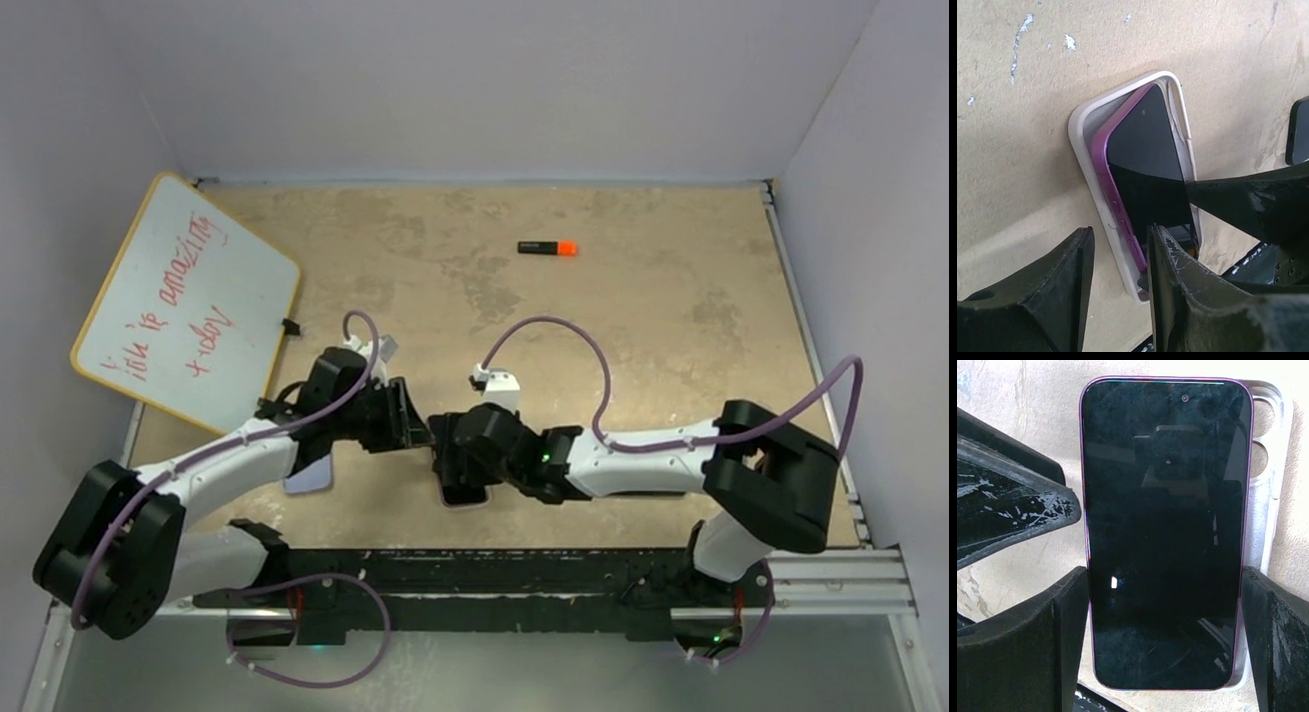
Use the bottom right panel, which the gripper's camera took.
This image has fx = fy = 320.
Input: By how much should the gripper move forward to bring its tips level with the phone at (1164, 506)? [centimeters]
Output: 1.7 centimeters
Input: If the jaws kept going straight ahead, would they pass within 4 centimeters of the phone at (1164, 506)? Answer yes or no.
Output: yes
